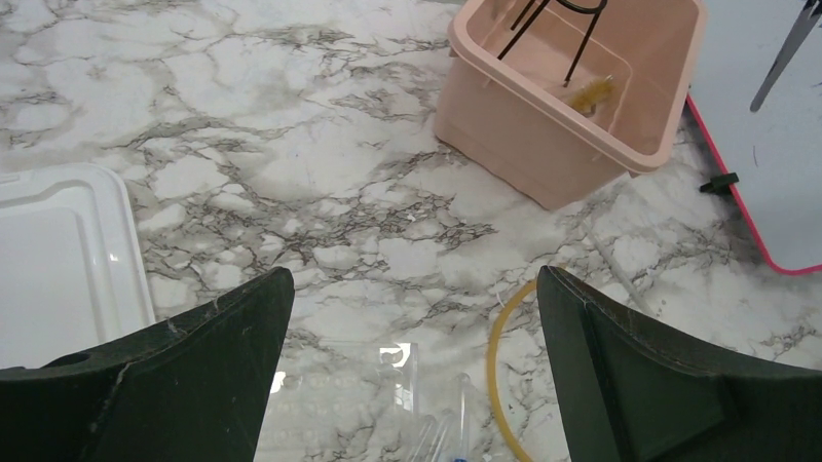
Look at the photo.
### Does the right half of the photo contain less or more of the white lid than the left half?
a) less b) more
a

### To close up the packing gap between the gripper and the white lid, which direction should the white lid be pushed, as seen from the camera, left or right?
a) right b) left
a

